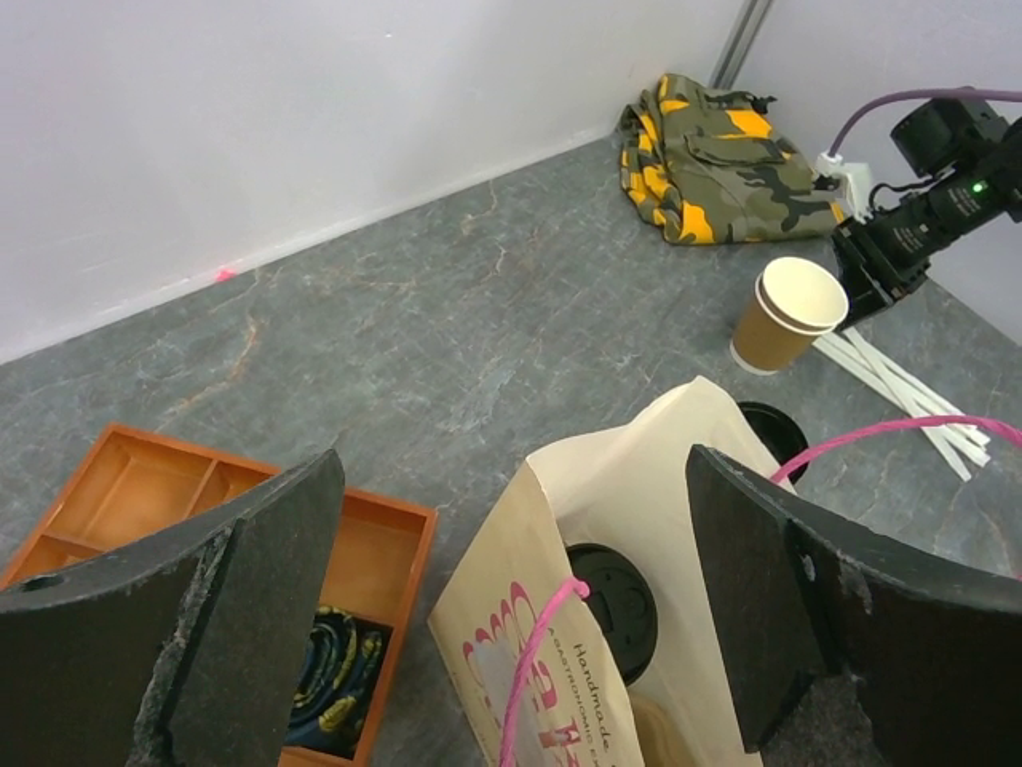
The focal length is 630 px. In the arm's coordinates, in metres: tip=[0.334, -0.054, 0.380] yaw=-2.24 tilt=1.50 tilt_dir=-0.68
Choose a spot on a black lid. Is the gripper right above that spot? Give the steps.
Black lid: pixel (623, 606)
Spot straight below the gripper: (451, 708)
Error right in the image ≈ 0.100 m
Error up in the image ≈ 0.042 m
Image right, in the arm's axes = (cos(yaw), sin(yaw)) = (cos(-2.24), sin(-2.24)) = (-0.620, -0.784)
Image up, in the arm's axes = (-sin(yaw), cos(yaw)) = (0.784, -0.620)
Move = error right × image right + error up × image up = 0.100 × (-0.620, -0.784) + 0.042 × (0.784, -0.620) = (-0.029, -0.104) m
Goal = tip + move = (0.334, -0.054) + (-0.029, -0.104) = (0.305, -0.158) m
Distance to move = √((-0.029)² + (-0.104)²) = 0.108 m
Lined up (within 0.02 m)? 0.108 ≥ 0.02, so no
